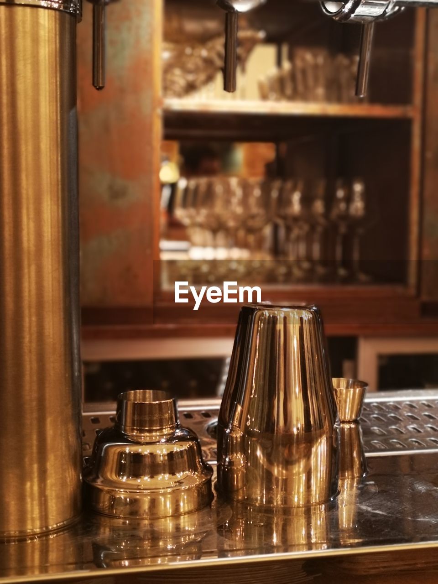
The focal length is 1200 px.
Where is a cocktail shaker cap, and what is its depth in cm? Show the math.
Position in the image: (146, 412)
Edges: (117, 412), (177, 413)
Size in the image = √((177 - 117)² + (413 - 412)²) = 60 px
Real size ≈ 4.5 cm
Depth = focal length × real size / size in the image = 1200 × 4.5 / 60 = 90.0 cm
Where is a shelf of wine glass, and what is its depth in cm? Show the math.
Position in the image: (286, 108)
Edges: (164, 106), (414, 112)
Size in the image = √((414 - 164)² + (112 - 106)²) = 250 px
Real size ≈ 48.4 cm
Depth = focal length × real size / size in the image = 1200 × 48.4 / 250 = 232.3 cm
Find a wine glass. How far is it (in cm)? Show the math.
Position in the image: (357, 226)
Edges: (357, 178), (357, 281)
Size in the image = 281 - 178 = 103 px
Real size ≈ 21.6 cm
Depth = focal length × real size / size in the image = 1200 × 21.6 / 103 = 251.7 cm
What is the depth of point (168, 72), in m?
2.350
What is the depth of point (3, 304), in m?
0.837
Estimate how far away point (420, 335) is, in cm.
233.9
